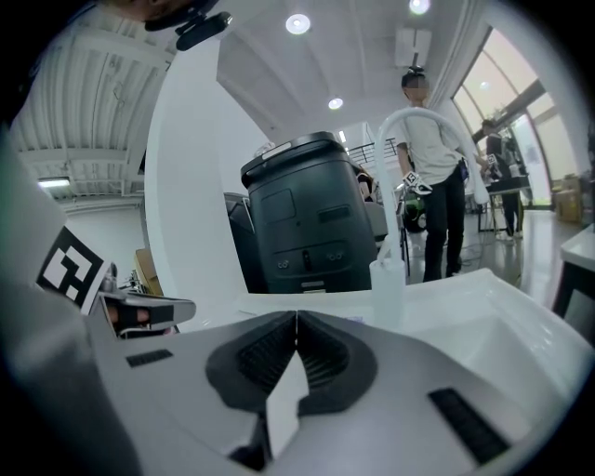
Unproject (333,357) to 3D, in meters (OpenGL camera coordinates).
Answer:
(0.019, -0.063, -0.062)

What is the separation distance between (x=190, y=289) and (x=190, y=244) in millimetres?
125

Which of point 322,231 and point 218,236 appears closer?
point 218,236

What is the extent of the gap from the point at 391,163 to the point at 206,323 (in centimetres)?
592.0

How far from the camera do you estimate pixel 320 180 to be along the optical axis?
1.700ft

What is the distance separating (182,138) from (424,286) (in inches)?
31.14

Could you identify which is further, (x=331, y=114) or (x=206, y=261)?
(x=331, y=114)

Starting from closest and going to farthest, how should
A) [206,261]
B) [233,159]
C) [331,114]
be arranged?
[206,261] < [233,159] < [331,114]

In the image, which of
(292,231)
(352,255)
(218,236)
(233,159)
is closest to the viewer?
(218,236)

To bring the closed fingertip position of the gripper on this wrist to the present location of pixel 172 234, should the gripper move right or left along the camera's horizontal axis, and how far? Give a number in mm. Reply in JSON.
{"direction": "left", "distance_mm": 331}

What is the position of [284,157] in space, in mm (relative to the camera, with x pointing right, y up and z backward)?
(-56, 335, -518)

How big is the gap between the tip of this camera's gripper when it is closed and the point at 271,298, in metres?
0.313

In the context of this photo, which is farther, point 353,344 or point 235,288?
point 235,288

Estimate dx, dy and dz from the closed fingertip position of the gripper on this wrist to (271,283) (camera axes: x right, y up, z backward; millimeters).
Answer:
(-127, -154, -549)

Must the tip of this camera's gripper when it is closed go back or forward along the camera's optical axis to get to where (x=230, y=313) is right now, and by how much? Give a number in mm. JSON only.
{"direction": "forward", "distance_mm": 253}

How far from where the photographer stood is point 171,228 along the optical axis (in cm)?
30.1

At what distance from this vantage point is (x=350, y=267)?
0.519 m

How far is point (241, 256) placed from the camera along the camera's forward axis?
2.827ft

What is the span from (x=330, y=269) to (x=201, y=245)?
460 mm

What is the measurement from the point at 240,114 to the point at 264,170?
2470 millimetres

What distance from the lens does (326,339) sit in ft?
0.225

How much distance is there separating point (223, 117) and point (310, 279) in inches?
97.83

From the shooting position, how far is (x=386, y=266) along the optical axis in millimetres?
190

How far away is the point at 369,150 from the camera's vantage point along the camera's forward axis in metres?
4.388

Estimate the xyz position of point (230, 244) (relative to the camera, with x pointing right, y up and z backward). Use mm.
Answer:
(-246, -13, -474)

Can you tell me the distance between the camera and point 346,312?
10.58 inches

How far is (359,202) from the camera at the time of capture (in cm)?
51.4
